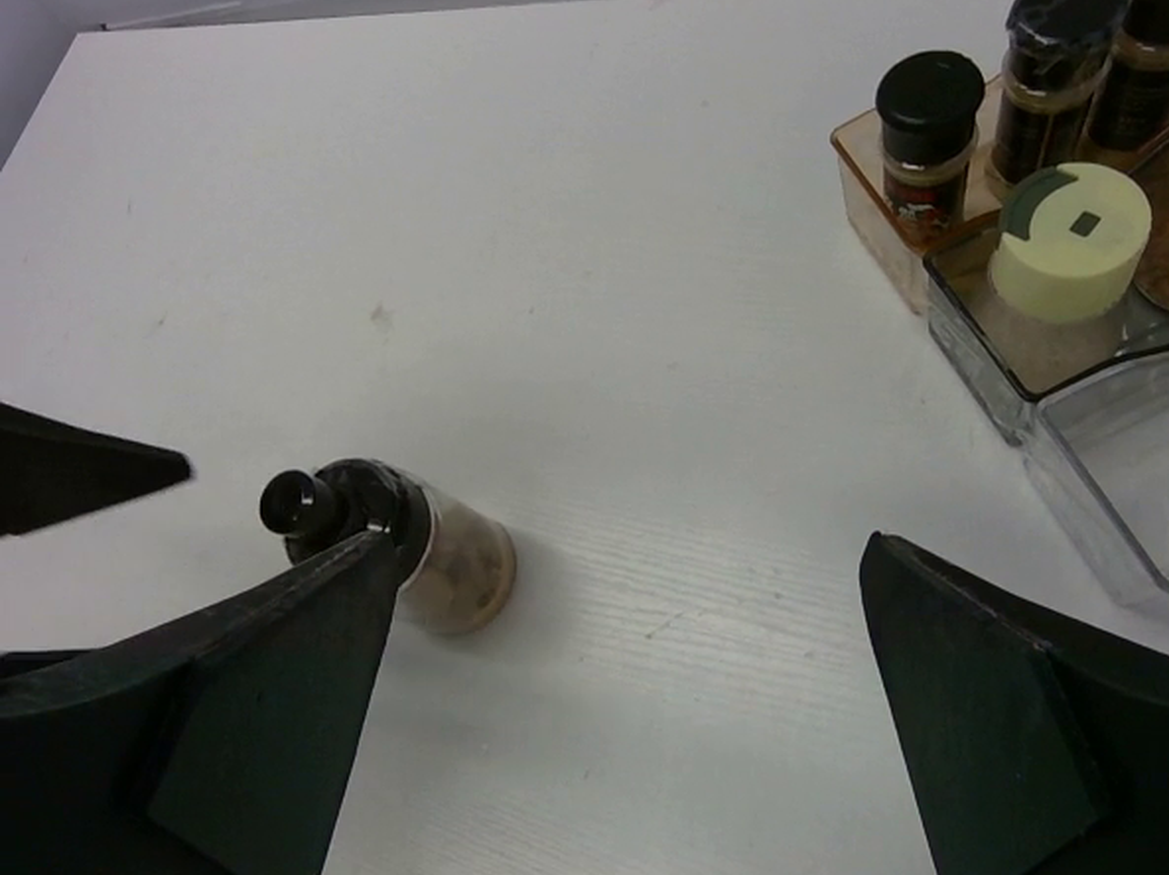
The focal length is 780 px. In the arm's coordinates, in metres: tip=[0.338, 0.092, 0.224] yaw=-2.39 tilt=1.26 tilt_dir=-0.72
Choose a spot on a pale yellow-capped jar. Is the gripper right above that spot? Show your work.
Pale yellow-capped jar: pixel (1069, 237)
Going straight down, the gripper lands at: (779, 666)
Gap right in the image ~ 0.122 m
Gap up in the image ~ 0.126 m
Image right, in the arm's axes = (cos(yaw), sin(yaw)) = (cos(-2.39), sin(-2.39)) = (-0.731, -0.683)
Image up, in the arm's axes = (-sin(yaw), cos(yaw)) = (0.683, -0.731)
Move = gap right * image right + gap up * image up = 0.122 * (-0.731, -0.683) + 0.126 * (0.683, -0.731) = (-0.003, -0.175) m
New position = tip + move = (0.338, 0.092) + (-0.003, -0.175) = (0.335, -0.083) m
Distance to move = sqrt((-0.003)**2 + (-0.175)**2) = 0.175 m
Lined up (within 0.02 m)? 0.175 >= 0.02, so no
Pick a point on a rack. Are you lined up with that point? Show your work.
Rack: pixel (1162, 485)
Going straight down, the gripper lands at: (779, 666)
Gap right in the image ~ 0.165 m
Gap up in the image ~ 0.069 m
Image right, in the arm's axes = (cos(yaw), sin(yaw)) = (cos(-2.39), sin(-2.39)) = (-0.731, -0.683)
Image up, in the arm's axes = (-sin(yaw), cos(yaw)) = (0.683, -0.731)
Move = gap right * image right + gap up * image up = 0.165 * (-0.731, -0.683) + 0.069 * (0.683, -0.731) = (-0.073, -0.163) m
New position = tip + move = (0.338, 0.092) + (-0.073, -0.163) = (0.265, -0.071) m
Distance to move = sqrt((-0.073)**2 + (-0.163)**2) = 0.179 m
Lined up (within 0.02 m)? 0.179 >= 0.02, so no
